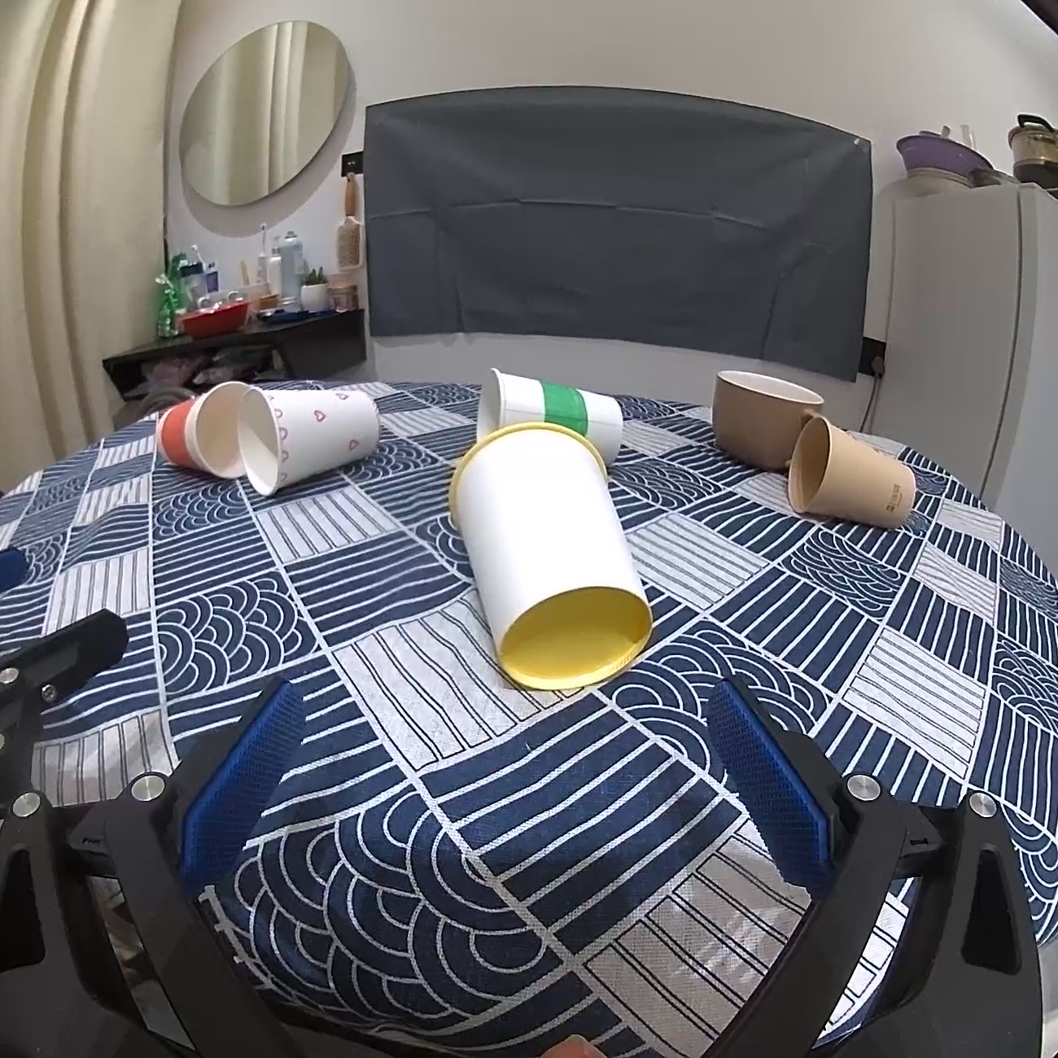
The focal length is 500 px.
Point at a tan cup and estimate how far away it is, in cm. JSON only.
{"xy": [841, 475], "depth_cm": 26.8}
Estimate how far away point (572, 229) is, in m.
0.91
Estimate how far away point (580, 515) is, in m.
0.17
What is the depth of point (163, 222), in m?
1.02
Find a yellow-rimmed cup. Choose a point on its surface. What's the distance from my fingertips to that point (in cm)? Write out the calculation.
Where the fingertips would meet: pixel (501, 679), depth ≈ 12.9 cm
Yellow-rimmed cup: pixel (561, 592), depth ≈ 14.8 cm
Forward = object depth − fingertip depth = 14.8 − 12.9 = 1.9 cm
Right of the fingertips ≈ 1.8 cm
Down from the fingertips ≈ -2.1 cm
Straight-line distance = √(forward² + right² + down²) = √(1.9² + 1.8² + (-2.1)²) = 3.4 cm
